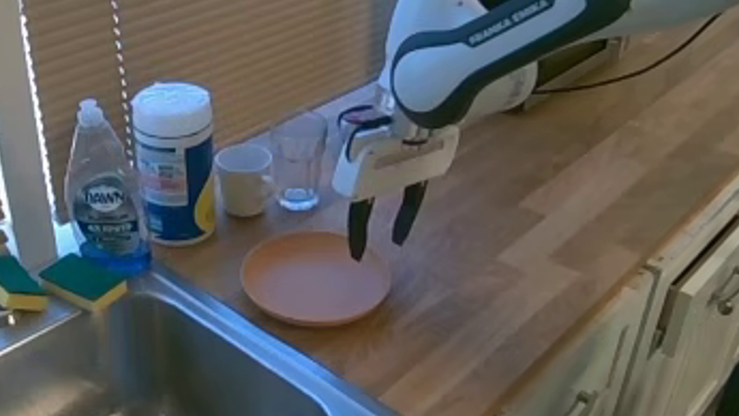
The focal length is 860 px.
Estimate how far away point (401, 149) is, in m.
1.043
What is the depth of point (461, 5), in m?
0.947
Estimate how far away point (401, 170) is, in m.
1.057
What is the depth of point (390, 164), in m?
1.036
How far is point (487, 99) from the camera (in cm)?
89.5
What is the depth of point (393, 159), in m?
1.040
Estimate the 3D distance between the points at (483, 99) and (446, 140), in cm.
21.2
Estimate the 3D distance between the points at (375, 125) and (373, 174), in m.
0.059
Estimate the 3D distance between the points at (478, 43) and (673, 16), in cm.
16.8
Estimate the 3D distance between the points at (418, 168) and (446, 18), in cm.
20.7
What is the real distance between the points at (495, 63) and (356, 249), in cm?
34.7
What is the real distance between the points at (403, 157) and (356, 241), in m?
0.120
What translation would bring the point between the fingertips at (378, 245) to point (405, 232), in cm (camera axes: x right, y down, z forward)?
3.9, -1.6, 1.2
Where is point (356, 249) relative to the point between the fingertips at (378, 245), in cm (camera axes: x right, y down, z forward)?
-3.3, 0.3, -3.8
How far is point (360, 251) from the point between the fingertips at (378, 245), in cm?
5.1
